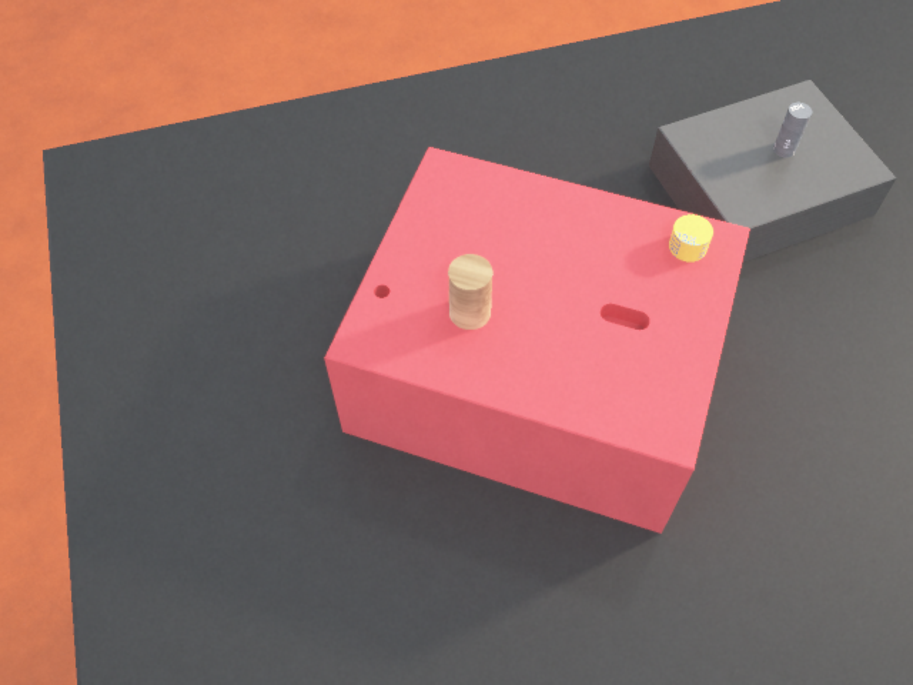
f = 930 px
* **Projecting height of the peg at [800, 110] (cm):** 2.3
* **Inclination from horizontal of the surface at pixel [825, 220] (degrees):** 90
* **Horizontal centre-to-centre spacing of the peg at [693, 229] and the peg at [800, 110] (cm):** 9.6
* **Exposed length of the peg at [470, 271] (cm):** 2.3
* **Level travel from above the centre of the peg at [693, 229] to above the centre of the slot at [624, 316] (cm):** 3.9
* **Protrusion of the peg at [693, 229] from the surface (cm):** 1.0
